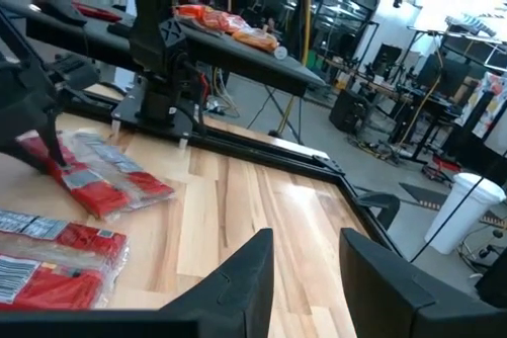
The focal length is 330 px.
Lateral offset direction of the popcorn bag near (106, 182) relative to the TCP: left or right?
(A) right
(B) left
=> (B) left
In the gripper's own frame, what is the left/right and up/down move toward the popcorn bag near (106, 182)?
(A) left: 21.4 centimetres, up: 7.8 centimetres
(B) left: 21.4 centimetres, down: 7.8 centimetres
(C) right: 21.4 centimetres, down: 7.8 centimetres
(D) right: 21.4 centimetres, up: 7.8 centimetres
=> (B) left: 21.4 centimetres, down: 7.8 centimetres
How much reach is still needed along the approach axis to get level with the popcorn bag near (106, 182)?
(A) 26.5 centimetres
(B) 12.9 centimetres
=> (A) 26.5 centimetres
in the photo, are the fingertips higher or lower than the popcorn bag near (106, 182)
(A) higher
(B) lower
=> (B) lower
